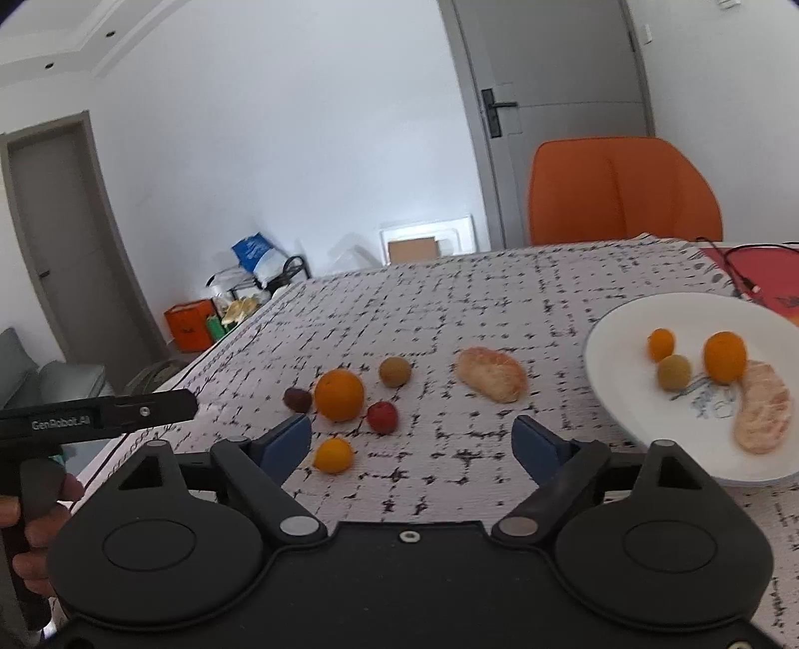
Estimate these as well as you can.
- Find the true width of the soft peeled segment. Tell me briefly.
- Around 3.8 centimetres, I'd say.
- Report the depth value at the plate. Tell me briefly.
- Its depth is about 24.4 centimetres.
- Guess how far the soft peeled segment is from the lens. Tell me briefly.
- Its depth is about 27.6 centimetres.
